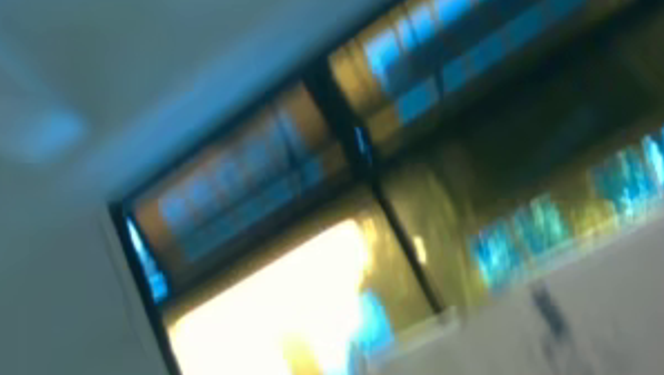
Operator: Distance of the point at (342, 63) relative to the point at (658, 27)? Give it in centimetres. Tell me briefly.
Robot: Approximately 122 cm.
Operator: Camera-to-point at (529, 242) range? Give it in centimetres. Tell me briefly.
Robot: Depth: 300 cm.
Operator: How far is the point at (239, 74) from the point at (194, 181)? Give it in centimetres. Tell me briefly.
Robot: Best guess: 62 cm.
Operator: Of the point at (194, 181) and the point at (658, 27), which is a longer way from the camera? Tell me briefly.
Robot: The point at (194, 181) is the farther one.
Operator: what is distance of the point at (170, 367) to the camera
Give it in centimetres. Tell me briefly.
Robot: Depth: 337 cm.
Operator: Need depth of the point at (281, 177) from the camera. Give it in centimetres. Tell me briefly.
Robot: Roughly 340 cm from the viewpoint.
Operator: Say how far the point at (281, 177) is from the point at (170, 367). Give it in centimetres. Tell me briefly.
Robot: approx 105 cm
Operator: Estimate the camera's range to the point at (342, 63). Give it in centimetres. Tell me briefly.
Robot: Roughly 338 cm.
